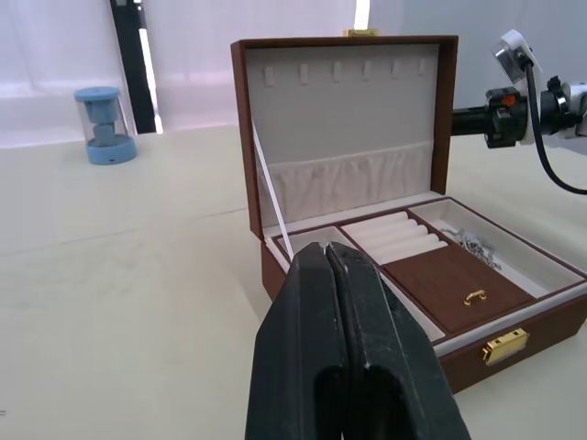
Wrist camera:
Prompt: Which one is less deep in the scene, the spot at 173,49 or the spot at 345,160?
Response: The spot at 345,160.

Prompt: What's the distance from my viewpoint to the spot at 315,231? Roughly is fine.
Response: About 0.33 metres.

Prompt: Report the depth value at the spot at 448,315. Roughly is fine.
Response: About 0.24 metres.

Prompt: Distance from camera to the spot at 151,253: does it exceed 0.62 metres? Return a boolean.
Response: False

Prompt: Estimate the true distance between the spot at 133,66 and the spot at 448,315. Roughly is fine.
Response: About 0.80 metres.

